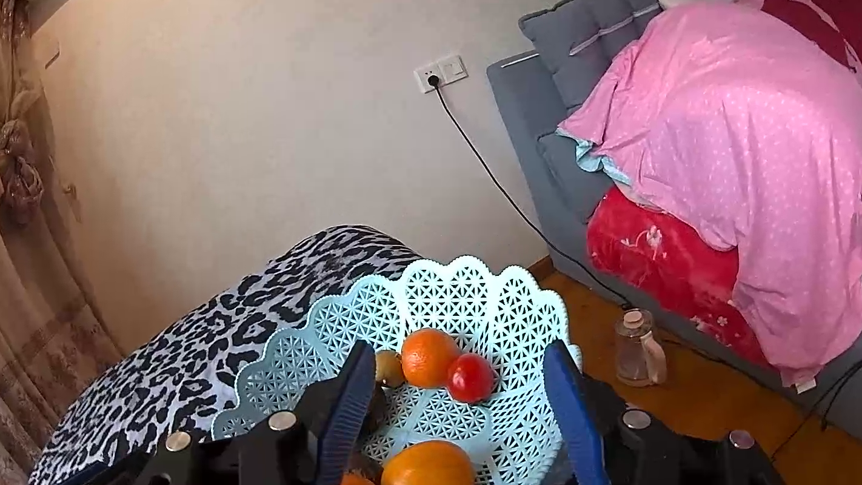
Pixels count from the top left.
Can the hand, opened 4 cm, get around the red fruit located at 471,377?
Yep.
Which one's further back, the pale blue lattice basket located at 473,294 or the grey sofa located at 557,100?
The grey sofa.
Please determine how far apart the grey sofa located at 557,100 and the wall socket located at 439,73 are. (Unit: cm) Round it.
43 cm.
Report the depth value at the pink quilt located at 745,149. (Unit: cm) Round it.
55 cm.
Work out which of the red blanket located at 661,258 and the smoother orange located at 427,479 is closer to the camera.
The smoother orange.
